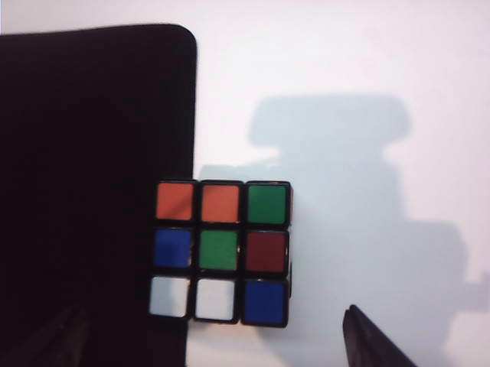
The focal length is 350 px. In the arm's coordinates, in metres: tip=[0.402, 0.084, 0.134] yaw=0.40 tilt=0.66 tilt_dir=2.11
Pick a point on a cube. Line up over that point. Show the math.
Cube: pixel (215, 293)
Where the gripper would land: (240, 286)
Error right in the picture ≈ -0.009 m
Error up in the picture ≈ -0.004 m
Picture right, in the arm's axes = (cos(yaw), sin(yaw)) = (cos(0.40), sin(0.40)) = (0.921, 0.389)
Picture up, in the arm's axes = (-sin(yaw), cos(yaw)) = (-0.389, 0.921)
Move = error right * picture right + error up * picture up = -0.009 * (0.921, 0.389) + (-0.004) * (-0.389, 0.921) = (-0.007, -0.007) m
Goal = tip + move = (0.402, 0.084) + (-0.007, -0.007) = (0.395, 0.077) m
Length of the move = sqrt((-0.007)^2 + (-0.007)^2) = 0.010 m
Lined up before the move (within 0.02 m)? 0.010 < 0.02, so yes
